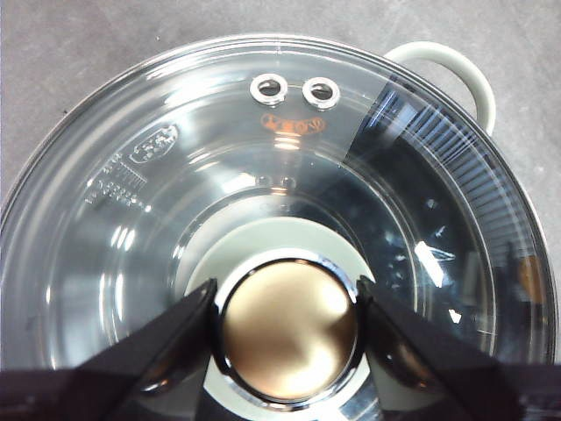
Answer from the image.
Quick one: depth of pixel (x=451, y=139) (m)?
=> 0.178 m.
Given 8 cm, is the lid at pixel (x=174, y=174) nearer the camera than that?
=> No.
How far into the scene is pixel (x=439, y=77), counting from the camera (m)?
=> 0.337 m.
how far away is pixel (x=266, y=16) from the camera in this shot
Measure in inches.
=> 13.4 in.
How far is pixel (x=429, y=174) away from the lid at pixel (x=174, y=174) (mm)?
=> 117 mm.
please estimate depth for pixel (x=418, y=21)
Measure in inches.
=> 13.6 in.
